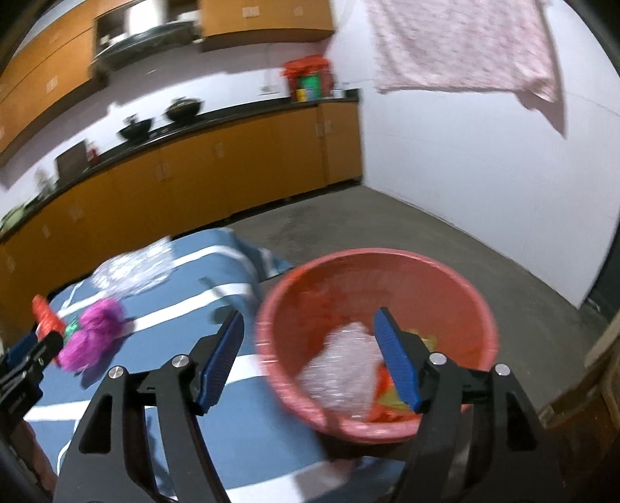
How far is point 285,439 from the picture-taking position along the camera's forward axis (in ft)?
0.504

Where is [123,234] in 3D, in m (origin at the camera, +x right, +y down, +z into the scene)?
(-1.352, -0.130, 1.334)

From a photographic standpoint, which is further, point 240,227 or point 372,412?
point 240,227

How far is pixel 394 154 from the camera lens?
1574 mm

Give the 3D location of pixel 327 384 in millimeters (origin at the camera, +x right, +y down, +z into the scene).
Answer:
(20, 157, 253)

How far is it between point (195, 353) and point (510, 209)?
1.378 meters

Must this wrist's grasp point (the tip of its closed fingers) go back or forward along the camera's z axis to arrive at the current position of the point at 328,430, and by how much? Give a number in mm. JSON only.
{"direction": "forward", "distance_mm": 27}

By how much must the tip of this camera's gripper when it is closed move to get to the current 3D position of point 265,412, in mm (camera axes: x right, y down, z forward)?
(-41, 105, 45)

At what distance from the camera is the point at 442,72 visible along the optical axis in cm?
89.2

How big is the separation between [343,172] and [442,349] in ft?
5.962

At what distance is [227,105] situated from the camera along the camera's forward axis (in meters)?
1.714

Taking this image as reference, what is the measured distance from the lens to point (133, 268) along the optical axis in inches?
14.36

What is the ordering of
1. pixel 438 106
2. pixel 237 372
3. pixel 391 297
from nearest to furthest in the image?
pixel 237 372 → pixel 391 297 → pixel 438 106

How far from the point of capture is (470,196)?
3.693 feet

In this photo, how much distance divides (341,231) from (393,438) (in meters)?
1.345

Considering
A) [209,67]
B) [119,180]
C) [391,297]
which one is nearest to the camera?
[391,297]

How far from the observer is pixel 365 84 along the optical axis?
1486mm

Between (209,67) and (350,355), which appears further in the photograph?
(209,67)

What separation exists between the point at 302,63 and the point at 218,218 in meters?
1.546

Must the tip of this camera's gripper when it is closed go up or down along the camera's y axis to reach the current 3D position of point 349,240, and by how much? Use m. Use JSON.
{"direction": "up", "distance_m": 0.106}

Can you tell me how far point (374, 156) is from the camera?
1.776m

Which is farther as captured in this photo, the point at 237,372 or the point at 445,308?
the point at 445,308

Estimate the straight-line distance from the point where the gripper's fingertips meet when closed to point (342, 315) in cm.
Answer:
28.3

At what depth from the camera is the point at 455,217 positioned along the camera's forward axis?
4.210 ft

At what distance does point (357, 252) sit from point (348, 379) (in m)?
0.192

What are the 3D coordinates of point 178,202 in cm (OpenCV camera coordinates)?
(-91.3, -35.1, 145.2)

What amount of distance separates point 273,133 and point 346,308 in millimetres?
1501
